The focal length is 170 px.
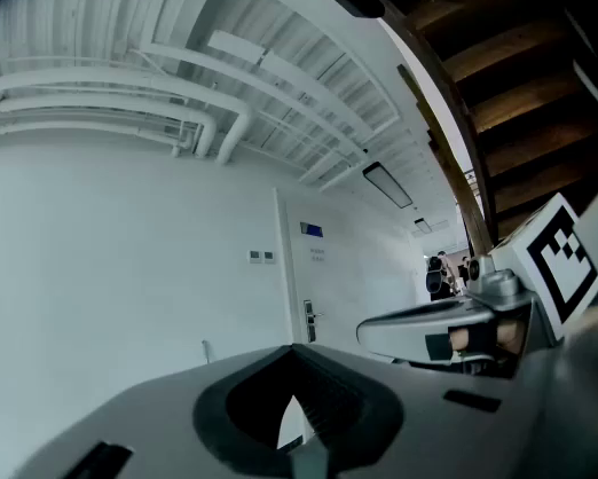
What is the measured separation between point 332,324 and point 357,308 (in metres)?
0.473

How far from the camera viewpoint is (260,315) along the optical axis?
1.043m

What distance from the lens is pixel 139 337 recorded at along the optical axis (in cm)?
56.6

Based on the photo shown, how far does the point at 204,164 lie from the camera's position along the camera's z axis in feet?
3.815

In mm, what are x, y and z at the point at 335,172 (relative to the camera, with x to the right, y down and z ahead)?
(447, -838, 2087)

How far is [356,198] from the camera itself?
2715 millimetres

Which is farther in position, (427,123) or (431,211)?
(431,211)

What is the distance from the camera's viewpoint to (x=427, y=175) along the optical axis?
7.473 ft

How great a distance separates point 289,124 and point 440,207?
150.04 inches

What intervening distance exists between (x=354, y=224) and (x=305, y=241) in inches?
42.23

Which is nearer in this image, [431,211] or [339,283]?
[339,283]

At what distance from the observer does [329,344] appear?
1.315m

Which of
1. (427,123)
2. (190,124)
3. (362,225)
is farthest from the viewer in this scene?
(362,225)

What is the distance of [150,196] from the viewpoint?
0.839 meters

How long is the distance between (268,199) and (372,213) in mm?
2216

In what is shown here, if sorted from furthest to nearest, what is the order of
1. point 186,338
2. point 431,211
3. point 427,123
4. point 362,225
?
point 431,211 > point 362,225 > point 427,123 > point 186,338

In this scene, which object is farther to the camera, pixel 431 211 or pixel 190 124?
pixel 431 211

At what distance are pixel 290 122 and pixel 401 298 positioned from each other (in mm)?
3138

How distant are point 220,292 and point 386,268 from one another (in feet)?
8.384

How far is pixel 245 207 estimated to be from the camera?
1273mm

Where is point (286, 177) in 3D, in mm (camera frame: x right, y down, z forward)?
(-120, -640, 1729)

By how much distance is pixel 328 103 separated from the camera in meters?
1.049

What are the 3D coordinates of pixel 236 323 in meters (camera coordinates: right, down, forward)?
(-0.376, 0.503, 0.922)
